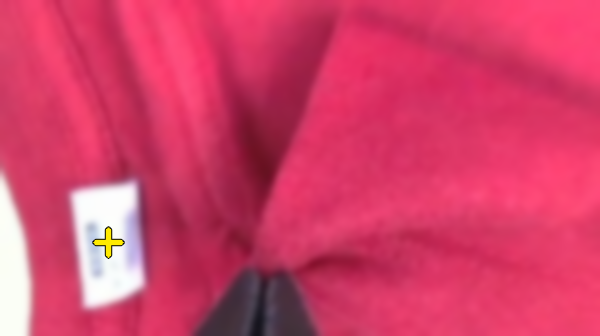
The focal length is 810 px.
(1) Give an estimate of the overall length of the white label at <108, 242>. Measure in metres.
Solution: Roughly 0.027 m.
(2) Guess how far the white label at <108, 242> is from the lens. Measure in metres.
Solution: Close to 0.183 m.
